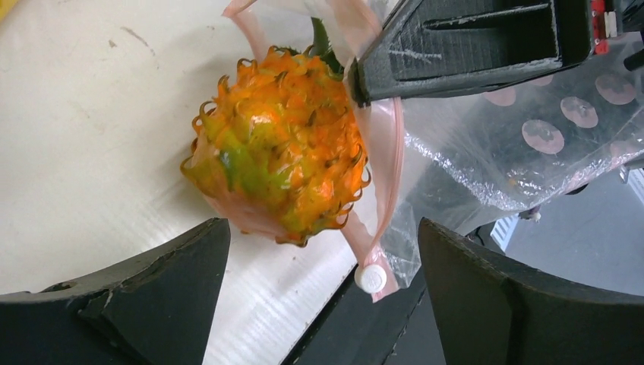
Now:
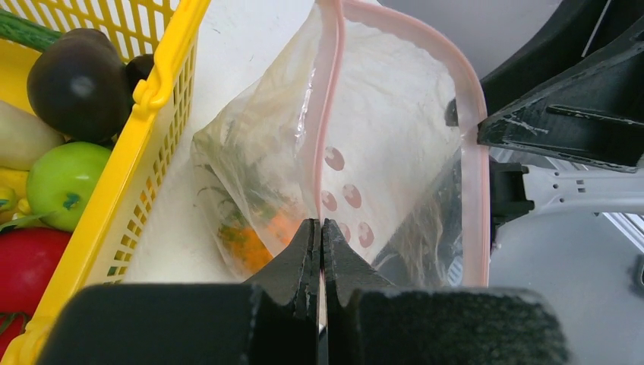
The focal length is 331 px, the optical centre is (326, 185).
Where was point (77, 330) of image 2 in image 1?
on the gripper
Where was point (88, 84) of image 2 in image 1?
out of view
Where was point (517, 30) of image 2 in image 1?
out of view
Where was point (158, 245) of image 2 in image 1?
[17, 97]
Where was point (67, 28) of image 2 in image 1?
out of view
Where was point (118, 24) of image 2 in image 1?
out of view
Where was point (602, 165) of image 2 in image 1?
moved
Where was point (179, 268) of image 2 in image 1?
[65, 151]
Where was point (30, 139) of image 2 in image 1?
out of view
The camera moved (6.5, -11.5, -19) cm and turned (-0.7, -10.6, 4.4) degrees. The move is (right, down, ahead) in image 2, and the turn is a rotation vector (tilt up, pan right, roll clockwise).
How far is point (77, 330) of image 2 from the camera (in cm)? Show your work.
Same point in image 1: it moves with the camera, so can't triangulate
Depth by eye ≈ 3.0 cm
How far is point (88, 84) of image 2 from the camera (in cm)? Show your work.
Same point in image 1: out of view, so can't triangulate
Depth by eye ≈ 27.1 cm
